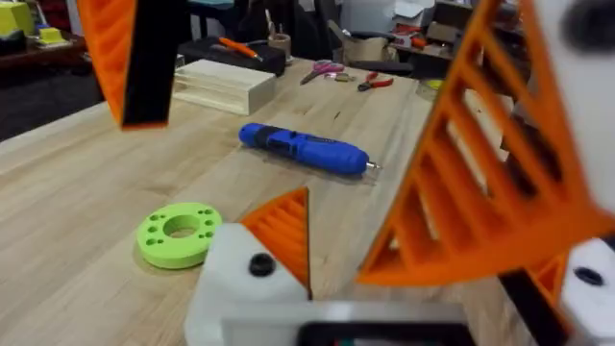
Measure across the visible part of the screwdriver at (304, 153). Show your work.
Real size: about 4.5 cm
Edge pixels: (302, 164), (310, 134)
Size in the image = sqrt((310 - 302)^2 + (164 - 134)^2) = 31 px
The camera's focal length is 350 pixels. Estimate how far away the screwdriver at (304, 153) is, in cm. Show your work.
Distance from the camera = focal length * real size / size in the image = 350 * 4.5 / 31 = 50.8 cm
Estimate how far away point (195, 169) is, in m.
0.504
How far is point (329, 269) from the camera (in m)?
0.365
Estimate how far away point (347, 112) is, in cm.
71.1
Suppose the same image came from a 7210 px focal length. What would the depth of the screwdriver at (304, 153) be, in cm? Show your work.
Distance from the camera = focal length * real size / size in the image = 7210 * 4.5 / 31 = 1046.6 cm
